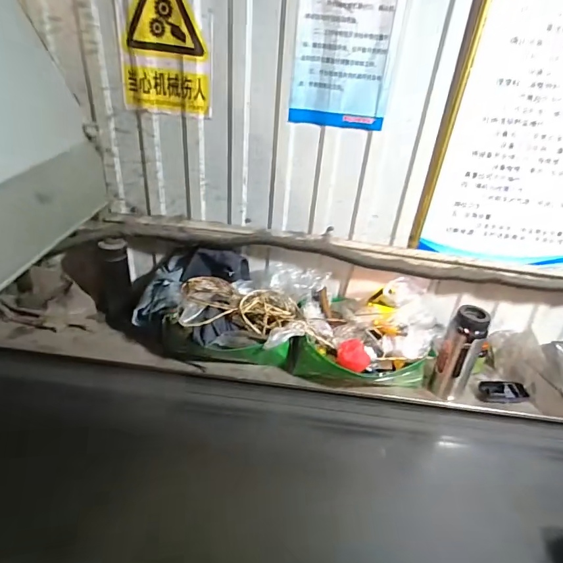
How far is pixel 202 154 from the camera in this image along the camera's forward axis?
0.900 m

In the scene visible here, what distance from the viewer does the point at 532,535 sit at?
0.735m

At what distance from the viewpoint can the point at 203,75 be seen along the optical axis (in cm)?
80.7

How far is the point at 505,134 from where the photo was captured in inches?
32.27

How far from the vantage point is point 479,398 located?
3.182ft

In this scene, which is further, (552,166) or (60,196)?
(552,166)

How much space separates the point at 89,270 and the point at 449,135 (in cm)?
100.5

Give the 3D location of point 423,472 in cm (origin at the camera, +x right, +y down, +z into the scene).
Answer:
(30.3, 40.7, 85.6)

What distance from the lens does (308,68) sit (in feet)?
2.594

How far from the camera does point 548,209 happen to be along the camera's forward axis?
900 millimetres

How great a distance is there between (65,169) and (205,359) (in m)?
0.535

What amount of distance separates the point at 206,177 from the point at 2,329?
67.8cm

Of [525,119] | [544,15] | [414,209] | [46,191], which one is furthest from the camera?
[414,209]

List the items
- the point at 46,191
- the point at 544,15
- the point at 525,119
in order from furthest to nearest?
the point at 525,119
the point at 544,15
the point at 46,191

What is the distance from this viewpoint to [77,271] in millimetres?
1157

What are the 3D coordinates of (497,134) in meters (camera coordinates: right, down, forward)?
(0.441, -0.300, 0.820)

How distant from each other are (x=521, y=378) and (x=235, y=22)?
1041 mm

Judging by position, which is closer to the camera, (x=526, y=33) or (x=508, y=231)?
(x=526, y=33)

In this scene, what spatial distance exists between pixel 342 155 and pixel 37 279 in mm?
875

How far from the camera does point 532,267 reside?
98.0 centimetres

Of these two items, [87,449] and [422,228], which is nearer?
[87,449]

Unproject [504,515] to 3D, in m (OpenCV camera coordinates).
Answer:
(0.433, 0.454, 0.781)

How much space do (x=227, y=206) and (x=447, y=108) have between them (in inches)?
20.27
